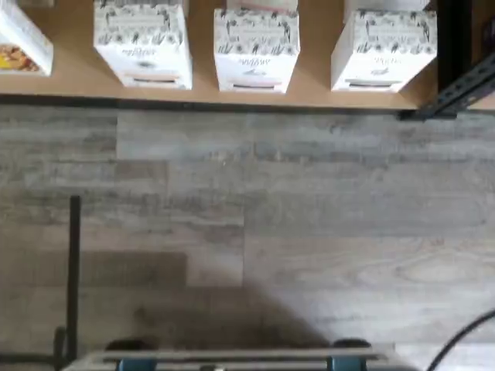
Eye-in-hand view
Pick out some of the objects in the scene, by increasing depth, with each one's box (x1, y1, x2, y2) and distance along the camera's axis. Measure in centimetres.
1. white food box: [94, 0, 193, 90], 65.9 cm
2. white food box: [214, 9, 301, 94], 66.1 cm
3. white food box: [331, 10, 438, 92], 66.2 cm
4. white food box: [0, 0, 53, 76], 73.1 cm

